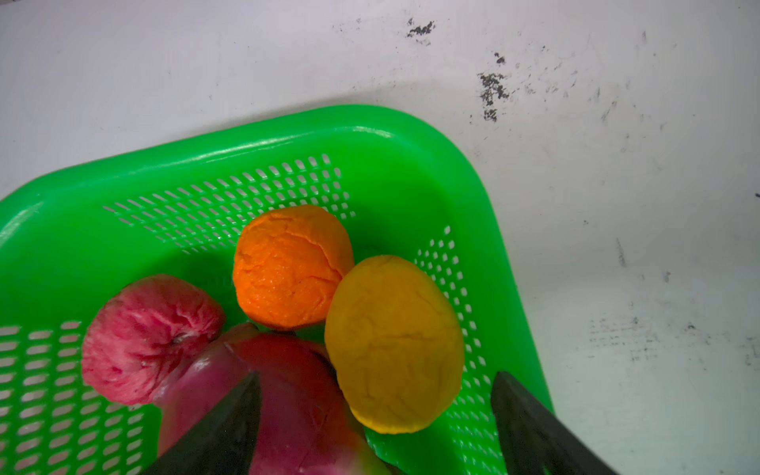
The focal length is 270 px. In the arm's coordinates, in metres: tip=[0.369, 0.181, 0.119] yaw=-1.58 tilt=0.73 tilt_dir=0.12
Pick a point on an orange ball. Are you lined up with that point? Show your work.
Orange ball: at (294, 254)
Going straight down, the gripper lands at: (383, 377)
Gap right in the image ≈ -0.048 m
Gap up in the image ≈ 0.051 m
Image right, in the arm's axes = (cos(yaw), sin(yaw)) = (cos(-1.58), sin(-1.58)) = (-0.009, -1.000)
Image up, in the arm's axes = (-sin(yaw), cos(yaw)) = (1.000, -0.009)
Move = gap right × image right + gap up × image up = -0.048 × (-0.009, -1.000) + 0.051 × (1.000, -0.009) = (0.051, 0.048) m
Goal = tip + move = (0.369, 0.181) + (0.051, 0.048) = (0.420, 0.229) m
Length of the move = √(0.051² + 0.048²) = 0.070 m
Lined up (within 0.02 m)? 0.070 ≥ 0.02, so no
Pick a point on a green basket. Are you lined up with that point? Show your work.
Green basket: at (117, 220)
Going straight down, the gripper lands at: (383, 377)
Gap right in the image ≈ -0.158 m
Gap up in the image ≈ 0.071 m
Image right, in the arm's axes = (cos(yaw), sin(yaw)) = (cos(-1.58), sin(-1.58)) = (-0.009, -1.000)
Image up, in the arm's axes = (-sin(yaw), cos(yaw)) = (1.000, -0.009)
Move = gap right × image right + gap up × image up = -0.158 × (-0.009, -1.000) + 0.071 × (1.000, -0.009) = (0.072, 0.157) m
Goal = tip + move = (0.369, 0.181) + (0.072, 0.157) = (0.441, 0.338) m
Length of the move = √(0.072² + 0.157²) = 0.173 m
Lined up (within 0.02 m)? 0.173 ≥ 0.02, so no
